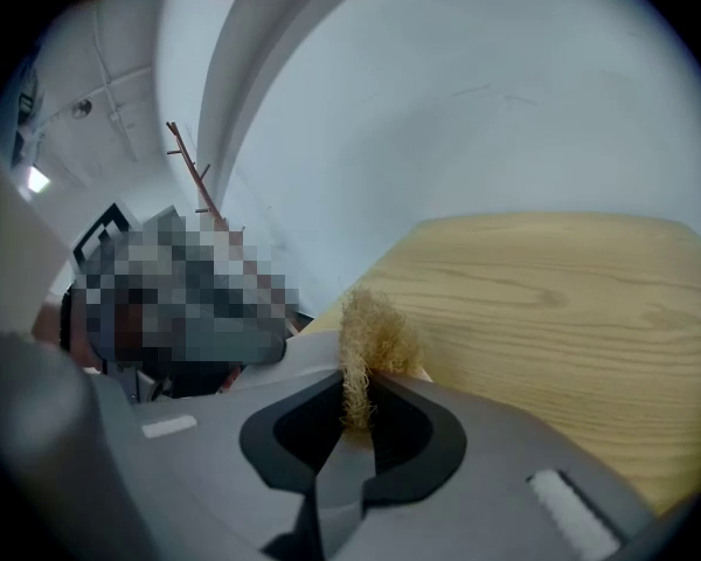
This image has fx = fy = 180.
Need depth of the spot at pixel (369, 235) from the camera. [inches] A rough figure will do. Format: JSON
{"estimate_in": 21}

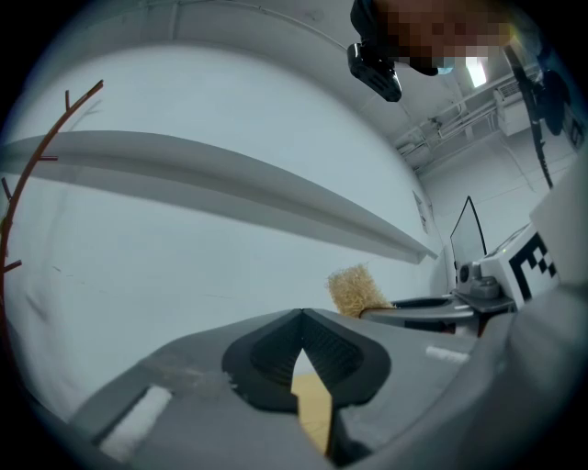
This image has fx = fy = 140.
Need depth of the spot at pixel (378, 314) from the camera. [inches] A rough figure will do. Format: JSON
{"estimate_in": 4}

